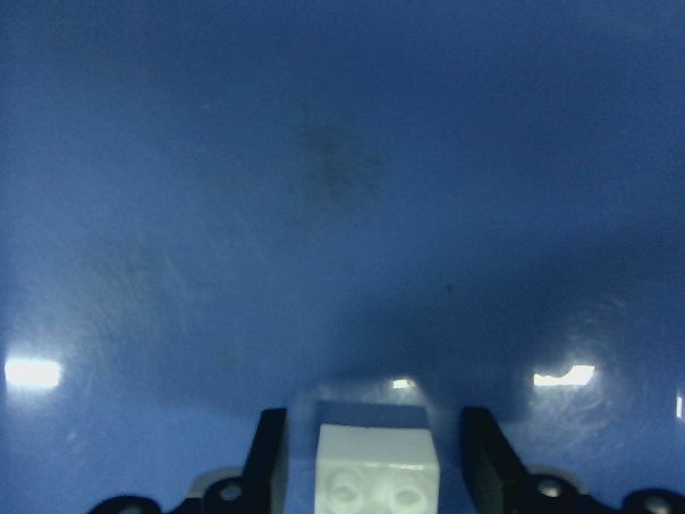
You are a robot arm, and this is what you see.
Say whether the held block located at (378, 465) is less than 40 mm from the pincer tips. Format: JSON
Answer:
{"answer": true}
